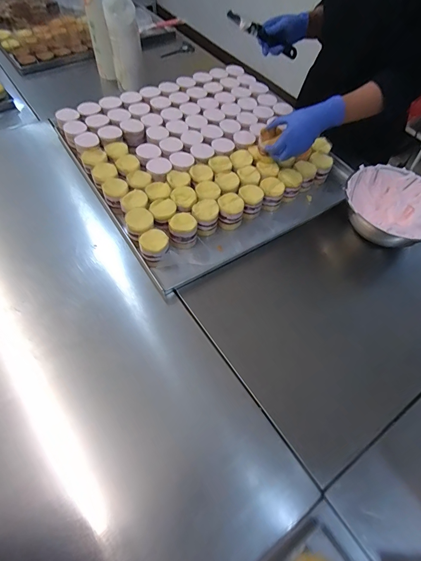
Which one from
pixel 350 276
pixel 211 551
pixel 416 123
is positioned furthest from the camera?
pixel 416 123

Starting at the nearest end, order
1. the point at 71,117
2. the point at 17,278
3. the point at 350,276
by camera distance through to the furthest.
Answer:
the point at 17,278 → the point at 350,276 → the point at 71,117

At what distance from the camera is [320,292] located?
0.74 metres

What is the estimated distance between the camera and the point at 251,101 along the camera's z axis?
913mm

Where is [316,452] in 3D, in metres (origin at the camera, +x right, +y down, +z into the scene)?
(0.207, 0.337, 0.622)

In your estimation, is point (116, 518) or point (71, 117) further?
point (71, 117)

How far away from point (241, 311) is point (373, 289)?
11.90 inches

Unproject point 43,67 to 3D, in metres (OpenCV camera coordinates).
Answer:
(-0.564, -0.722, 1.074)

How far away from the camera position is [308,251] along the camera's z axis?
74.5cm

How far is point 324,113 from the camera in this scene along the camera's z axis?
0.67 m

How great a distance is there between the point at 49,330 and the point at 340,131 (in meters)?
0.85

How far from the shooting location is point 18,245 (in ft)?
2.32

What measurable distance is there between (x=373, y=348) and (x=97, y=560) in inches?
23.60

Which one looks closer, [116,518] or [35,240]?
[116,518]

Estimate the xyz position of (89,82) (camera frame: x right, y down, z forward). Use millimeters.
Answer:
(-481, -786, 1262)

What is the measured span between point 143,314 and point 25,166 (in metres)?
0.56

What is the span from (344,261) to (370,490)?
0.46 m

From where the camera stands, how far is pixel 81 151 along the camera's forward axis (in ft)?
2.54

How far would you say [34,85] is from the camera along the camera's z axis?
3.784 ft

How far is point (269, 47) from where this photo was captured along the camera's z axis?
80.8 centimetres

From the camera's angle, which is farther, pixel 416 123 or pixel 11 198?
pixel 416 123

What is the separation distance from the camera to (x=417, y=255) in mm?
726

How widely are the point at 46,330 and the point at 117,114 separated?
601 mm
